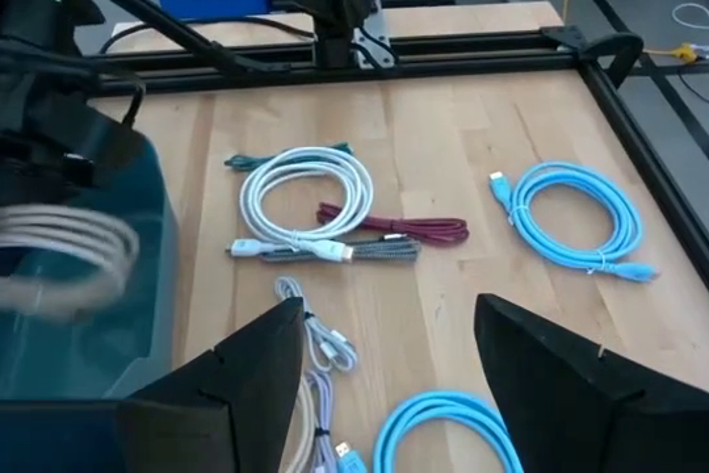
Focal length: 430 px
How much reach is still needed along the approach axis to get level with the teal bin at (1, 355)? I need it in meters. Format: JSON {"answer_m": 0.217}
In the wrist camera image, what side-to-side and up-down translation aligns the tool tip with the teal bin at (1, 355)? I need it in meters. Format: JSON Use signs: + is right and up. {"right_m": -0.318, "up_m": -0.172}
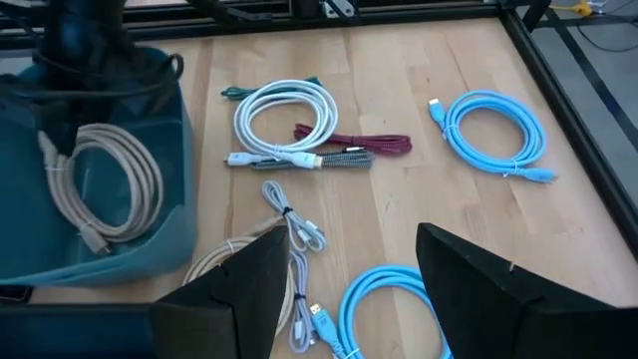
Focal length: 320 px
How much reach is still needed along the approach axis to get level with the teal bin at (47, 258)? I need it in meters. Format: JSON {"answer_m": 0.204}
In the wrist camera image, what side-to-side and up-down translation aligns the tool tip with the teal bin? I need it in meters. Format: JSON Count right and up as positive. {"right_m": -0.313, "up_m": -0.148}
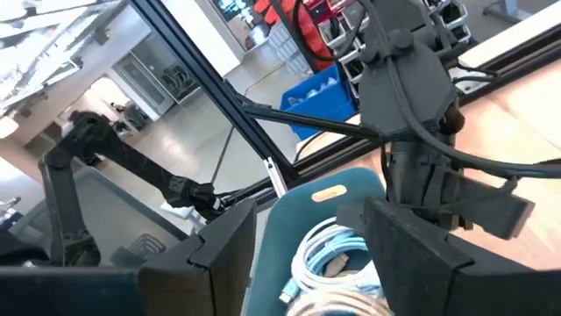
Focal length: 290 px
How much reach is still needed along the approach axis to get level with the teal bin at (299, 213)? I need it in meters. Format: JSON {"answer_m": 0.312}
